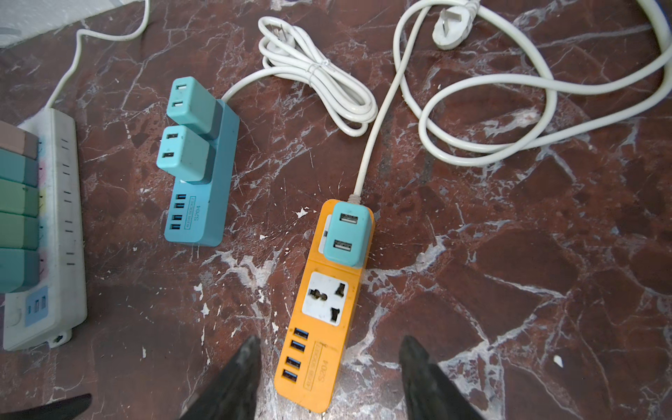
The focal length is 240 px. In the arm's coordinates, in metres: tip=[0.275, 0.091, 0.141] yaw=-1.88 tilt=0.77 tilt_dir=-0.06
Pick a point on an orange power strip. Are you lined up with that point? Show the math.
Orange power strip: at (323, 309)
Spot straight below the gripper: (362, 311)
Error right in the image ~ -0.029 m
Error up in the image ~ 0.003 m
Image right, in the arm's axes = (cos(yaw), sin(yaw)) = (cos(-1.88), sin(-1.88)) = (-0.304, -0.953)
Image up, in the arm's axes = (-sin(yaw), cos(yaw)) = (0.953, -0.304)
Move = error right * image right + error up * image up = -0.029 * (-0.304, -0.953) + 0.003 * (0.953, -0.304) = (0.012, 0.027) m
Target = tip + move = (0.275, 0.091) + (0.012, 0.027) = (0.287, 0.118) m
Distance to move = sqrt(0.012**2 + 0.027**2) = 0.030 m
Lined up (within 0.02 m)? 0.030 >= 0.02, so no
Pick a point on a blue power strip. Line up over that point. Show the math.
Blue power strip: at (209, 210)
Spot straight below the gripper: (362, 311)
Error right in the image ~ -0.156 m
Error up in the image ~ 0.092 m
Image right, in the arm's axes = (cos(yaw), sin(yaw)) = (cos(-1.88), sin(-1.88)) = (-0.304, -0.953)
Image up, in the arm's axes = (-sin(yaw), cos(yaw)) = (0.953, -0.304)
Move = error right * image right + error up * image up = -0.156 * (-0.304, -0.953) + 0.092 * (0.953, -0.304) = (0.135, 0.121) m
Target = tip + move = (0.275, 0.091) + (0.135, 0.121) = (0.410, 0.212) m
Distance to move = sqrt(0.135**2 + 0.121**2) = 0.181 m
Lined up to begin with (within 0.02 m)? 0.181 >= 0.02, so no
